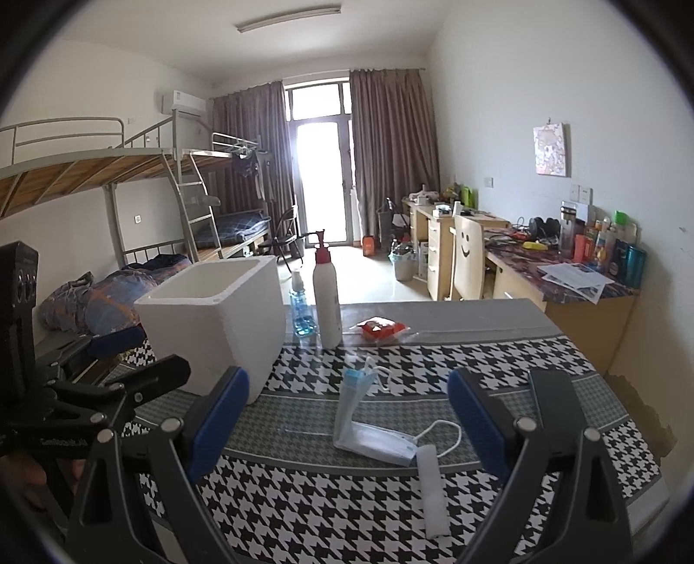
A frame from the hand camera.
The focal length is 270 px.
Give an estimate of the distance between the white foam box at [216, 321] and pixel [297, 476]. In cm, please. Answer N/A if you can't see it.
19.4 centimeters.
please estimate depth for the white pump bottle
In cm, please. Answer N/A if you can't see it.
41.8 centimeters.
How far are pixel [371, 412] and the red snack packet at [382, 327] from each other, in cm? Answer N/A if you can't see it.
17.5 centimeters.
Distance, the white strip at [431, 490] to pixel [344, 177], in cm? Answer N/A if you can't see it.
400.5 centimeters.
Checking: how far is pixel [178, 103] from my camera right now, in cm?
221.7 centimeters.
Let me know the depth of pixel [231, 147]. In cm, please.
246.3 centimeters.
